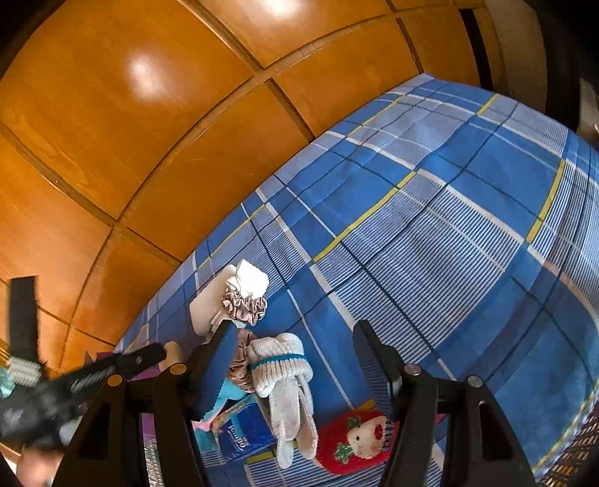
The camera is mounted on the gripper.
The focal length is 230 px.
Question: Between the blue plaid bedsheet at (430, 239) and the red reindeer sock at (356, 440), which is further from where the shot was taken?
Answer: It's the blue plaid bedsheet.

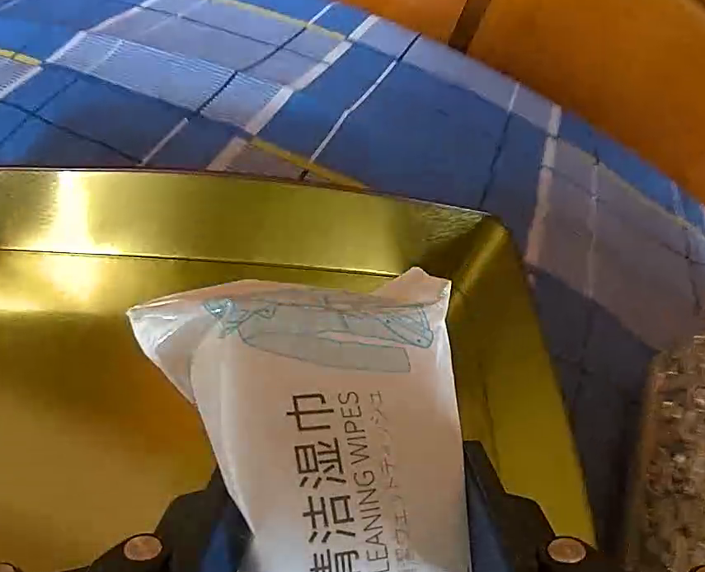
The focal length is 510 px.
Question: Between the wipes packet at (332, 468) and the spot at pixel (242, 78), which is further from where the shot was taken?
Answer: It's the spot at pixel (242, 78).

